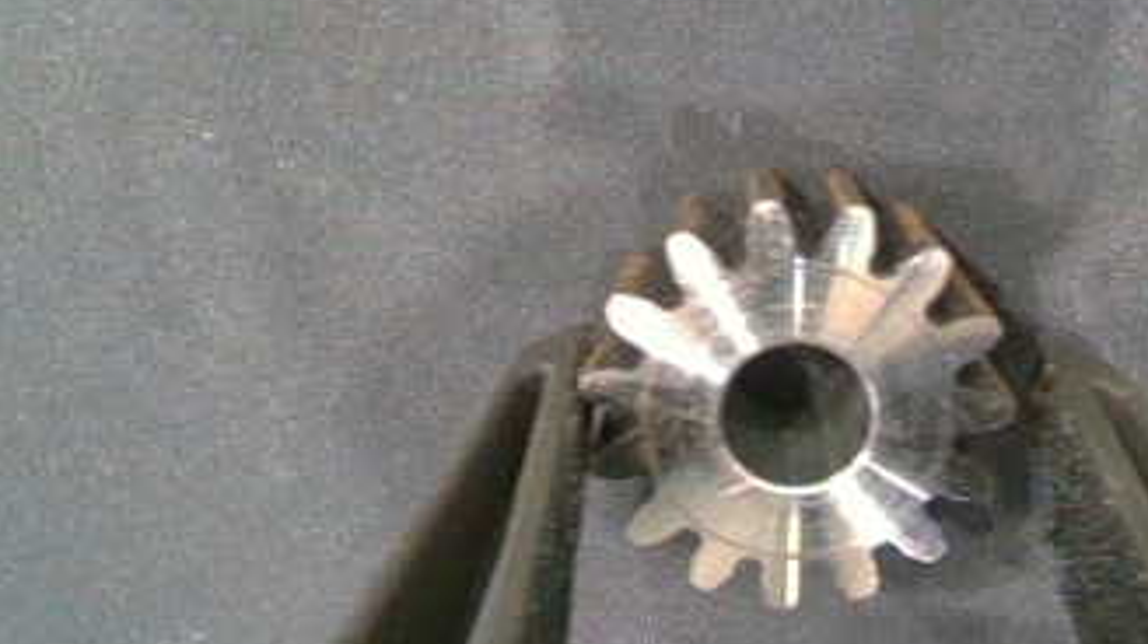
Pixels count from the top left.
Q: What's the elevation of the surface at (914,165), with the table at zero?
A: Its height is 0.000 m.
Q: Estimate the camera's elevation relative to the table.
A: The camera is at 0.127 m.
